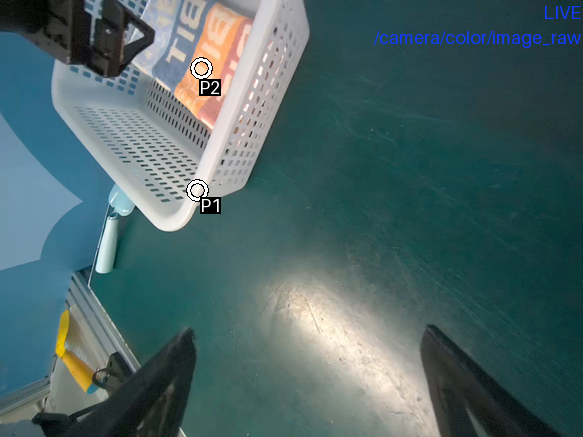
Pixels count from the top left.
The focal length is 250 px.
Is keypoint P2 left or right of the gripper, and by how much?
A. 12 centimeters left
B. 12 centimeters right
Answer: A. 12 centimeters left
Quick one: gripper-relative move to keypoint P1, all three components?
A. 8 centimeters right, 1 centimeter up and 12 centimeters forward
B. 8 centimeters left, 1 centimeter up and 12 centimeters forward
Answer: B. 8 centimeters left, 1 centimeter up and 12 centimeters forward
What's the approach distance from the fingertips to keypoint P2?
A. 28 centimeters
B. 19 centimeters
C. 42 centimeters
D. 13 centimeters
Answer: A. 28 centimeters
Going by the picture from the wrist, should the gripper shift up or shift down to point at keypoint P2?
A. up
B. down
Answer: A. up
